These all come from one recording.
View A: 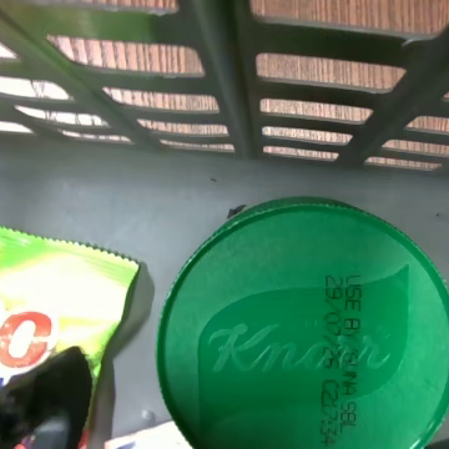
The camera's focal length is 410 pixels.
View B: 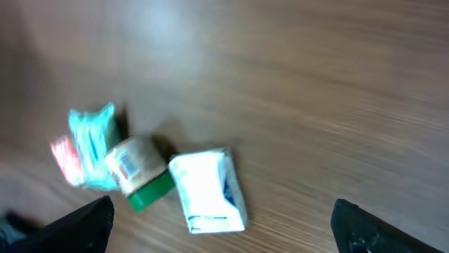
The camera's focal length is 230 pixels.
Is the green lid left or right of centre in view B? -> Left
